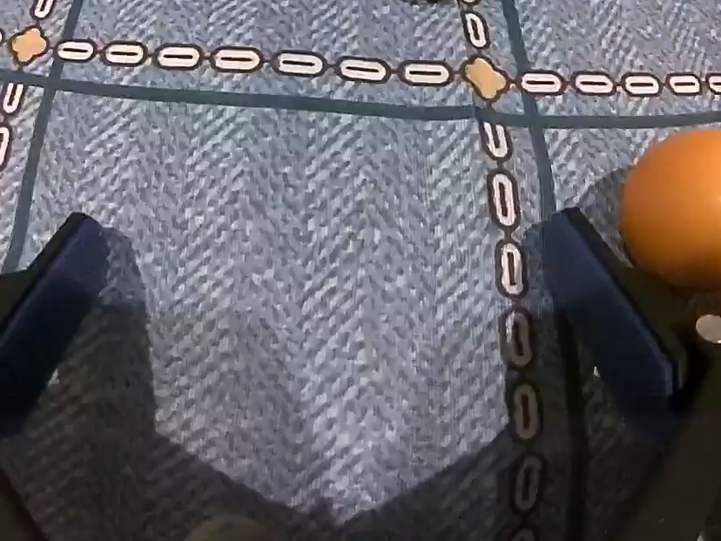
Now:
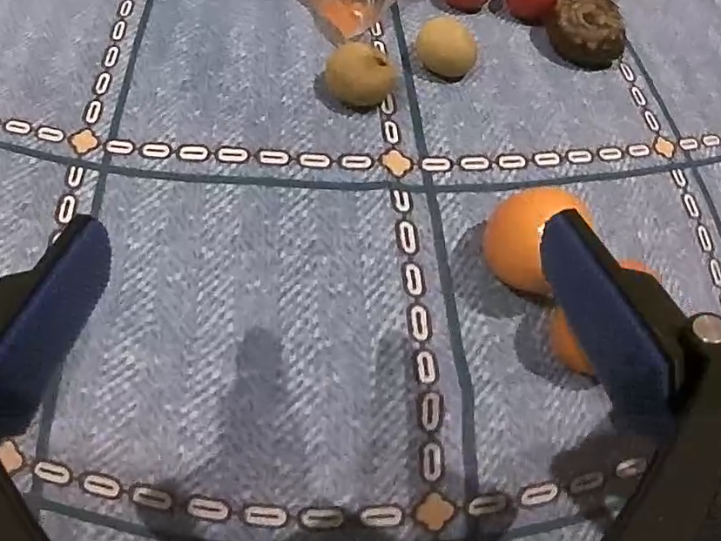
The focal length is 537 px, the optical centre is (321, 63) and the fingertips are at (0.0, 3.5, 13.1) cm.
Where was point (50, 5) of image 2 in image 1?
out of view
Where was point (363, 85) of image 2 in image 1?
out of view
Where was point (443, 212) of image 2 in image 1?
[555, 159]
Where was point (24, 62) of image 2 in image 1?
out of view
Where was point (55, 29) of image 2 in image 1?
out of view
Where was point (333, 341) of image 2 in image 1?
[385, 373]
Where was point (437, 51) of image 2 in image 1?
out of view
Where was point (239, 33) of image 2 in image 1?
out of view
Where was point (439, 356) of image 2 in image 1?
[545, 392]
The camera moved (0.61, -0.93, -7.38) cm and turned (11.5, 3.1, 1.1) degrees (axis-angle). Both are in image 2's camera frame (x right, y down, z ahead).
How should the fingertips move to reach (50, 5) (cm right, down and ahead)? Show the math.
In image 1: out of view, so can't triangulate
Estimated depth ≈ 26.1 cm
Right of the camera ≈ -14.5 cm
Down from the camera ≈ -3.1 cm
Offset = (right, down, depth) - fingertips = (-14.5, -3.1, 26.1) - (0.0, 3.5, 13.1) = (-14.5, -6.6, 13.0) cm
If I closed now, would that point be between the fingertips? no
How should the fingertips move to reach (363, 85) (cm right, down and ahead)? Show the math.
In image 1: out of view, so can't triangulate
Estimated depth ≈ 21.7 cm
Right of the camera = (x - centre x) * depth / focal length = (363 - 321) * 21.7 / 537 = 1.7 cm
Down from the camera = (y - centre y) * depth / focal length = (85 - 63) * 21.7 / 537 = 0.9 cm
Offset = (right, down, depth) - fingertips = (1.7, 0.9, 21.7) - (0.0, 3.5, 13.1) = (1.7, -2.6, 8.6) cm
If I closed now, would that point be between the fingertips? no
